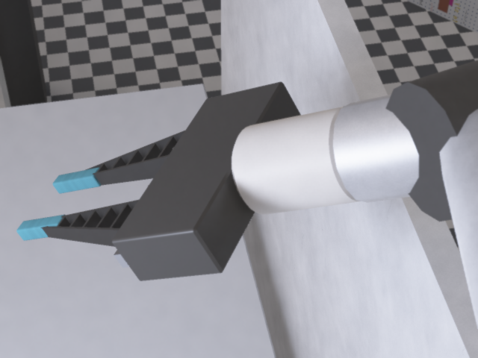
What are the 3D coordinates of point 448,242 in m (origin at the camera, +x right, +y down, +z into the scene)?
(0.123, 0.037, 0.574)

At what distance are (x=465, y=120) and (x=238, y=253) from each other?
2.264 ft

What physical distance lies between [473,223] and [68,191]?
1.154 ft

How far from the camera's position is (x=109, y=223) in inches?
22.44

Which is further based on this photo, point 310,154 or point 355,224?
point 355,224

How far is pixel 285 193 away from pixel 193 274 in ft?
0.210

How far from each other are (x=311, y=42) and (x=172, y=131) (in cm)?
47.8

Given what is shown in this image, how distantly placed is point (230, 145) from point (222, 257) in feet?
0.232

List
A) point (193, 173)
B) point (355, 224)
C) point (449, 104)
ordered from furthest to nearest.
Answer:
point (355, 224)
point (193, 173)
point (449, 104)

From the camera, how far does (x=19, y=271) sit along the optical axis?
107.4cm

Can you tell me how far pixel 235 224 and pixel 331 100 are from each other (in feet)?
0.811

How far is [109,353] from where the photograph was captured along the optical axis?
1003 millimetres

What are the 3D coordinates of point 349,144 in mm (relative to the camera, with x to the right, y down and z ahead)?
(54, -17, 475)

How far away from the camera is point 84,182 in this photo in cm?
63.2

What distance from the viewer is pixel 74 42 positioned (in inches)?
91.49

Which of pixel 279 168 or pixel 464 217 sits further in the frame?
pixel 279 168

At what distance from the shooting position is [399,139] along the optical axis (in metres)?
0.460

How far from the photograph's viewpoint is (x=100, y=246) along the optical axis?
1.101 meters

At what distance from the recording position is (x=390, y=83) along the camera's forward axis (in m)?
2.233

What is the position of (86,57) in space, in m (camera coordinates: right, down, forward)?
(-0.358, -0.286, 2.288)

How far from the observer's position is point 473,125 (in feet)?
1.351

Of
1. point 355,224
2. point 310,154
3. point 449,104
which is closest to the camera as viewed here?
point 449,104

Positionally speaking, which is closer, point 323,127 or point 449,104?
point 449,104
